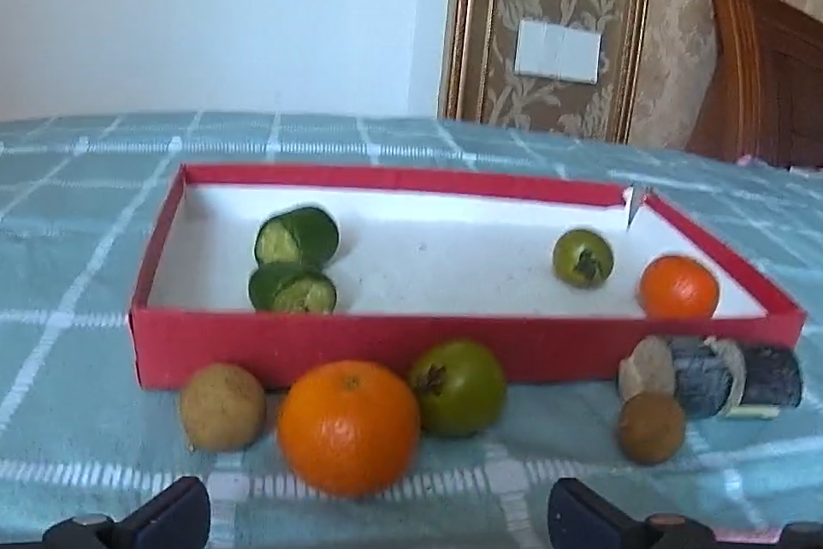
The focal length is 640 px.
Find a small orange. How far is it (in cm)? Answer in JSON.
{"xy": [678, 287], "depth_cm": 29.4}
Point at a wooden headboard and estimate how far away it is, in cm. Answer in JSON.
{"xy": [801, 73], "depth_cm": 115.1}
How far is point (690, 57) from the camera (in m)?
1.117
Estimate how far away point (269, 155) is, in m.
0.523
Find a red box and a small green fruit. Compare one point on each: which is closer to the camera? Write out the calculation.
Red box: pixel (555, 350), depth ~ 24.0 cm
Small green fruit: pixel (583, 257), depth ~ 32.2 cm
Compare the depths: 24.0 < 32.2
Closer: red box
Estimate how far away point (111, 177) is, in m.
0.448
